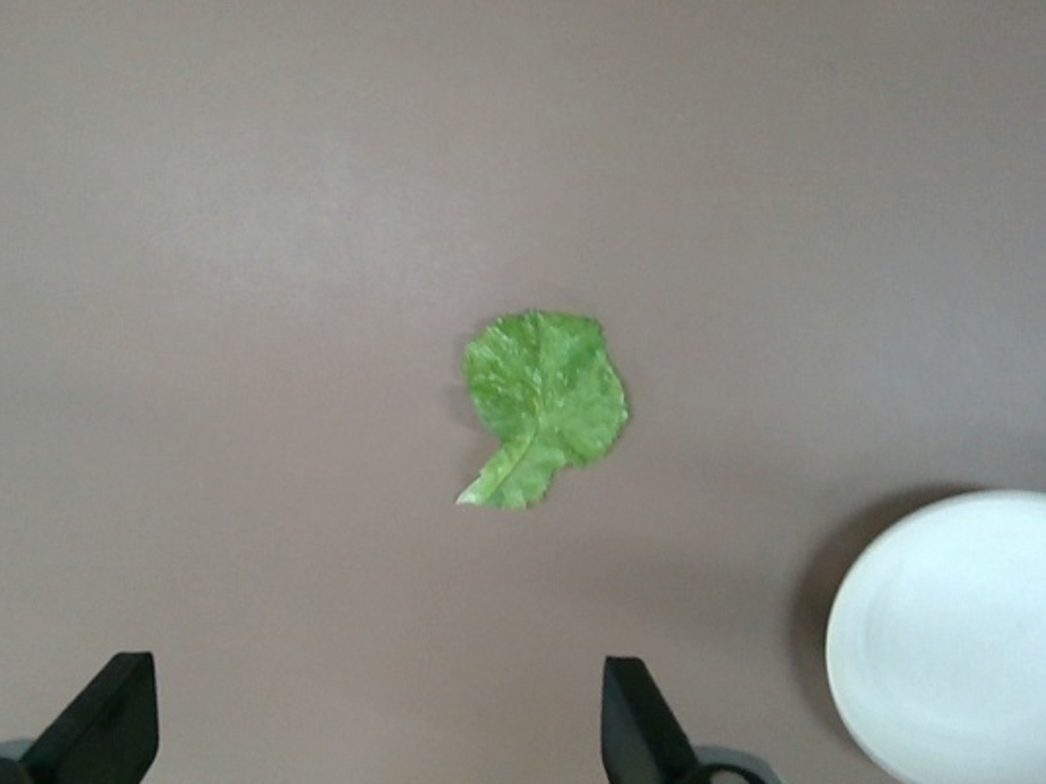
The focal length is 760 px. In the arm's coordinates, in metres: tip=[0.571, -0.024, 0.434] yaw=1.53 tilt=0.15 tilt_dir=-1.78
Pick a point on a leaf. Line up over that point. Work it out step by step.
Leaf: at (540, 374)
Spot straight below the gripper: (497, 458)
Error right in the picture ≈ 0.032 m
Error up in the picture ≈ 0.063 m
Picture right, in the arm's axes = (cos(yaw), sin(yaw)) = (cos(1.53), sin(1.53)) = (0.041, 0.999)
Picture up, in the arm's axes = (-sin(yaw), cos(yaw)) = (-0.999, 0.041)
Move = error right × picture right + error up × picture up = 0.032 × (0.041, 0.999) + 0.063 × (-0.999, 0.041) = (-0.062, 0.035) m
Goal = tip + move = (0.571, -0.024) + (-0.062, 0.035) = (0.509, 0.011) m
Length of the move = √((-0.062)² + 0.035²) = 0.071 m
Lined up before moving (within 0.02 m)? 0.071 ≥ 0.02, so no
